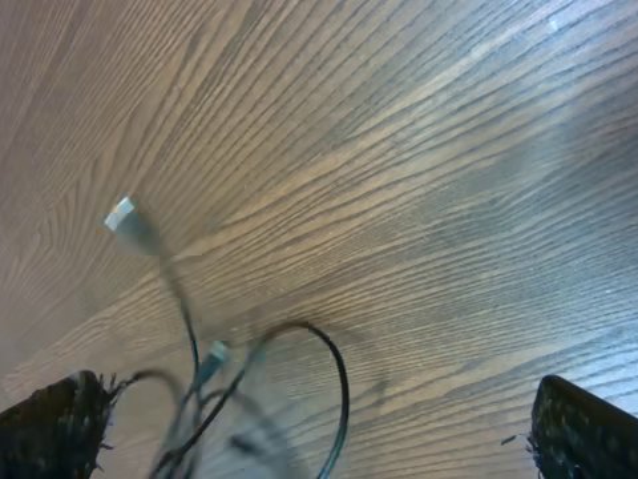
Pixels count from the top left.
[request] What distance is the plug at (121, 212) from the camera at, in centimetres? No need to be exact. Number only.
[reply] 41
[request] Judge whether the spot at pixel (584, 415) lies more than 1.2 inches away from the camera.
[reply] Yes.
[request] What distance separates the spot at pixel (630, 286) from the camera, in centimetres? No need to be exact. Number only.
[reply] 21
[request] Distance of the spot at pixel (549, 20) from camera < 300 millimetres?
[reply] Yes.
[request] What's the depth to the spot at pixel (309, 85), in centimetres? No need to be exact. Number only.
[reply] 27
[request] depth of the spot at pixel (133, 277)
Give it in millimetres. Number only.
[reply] 442
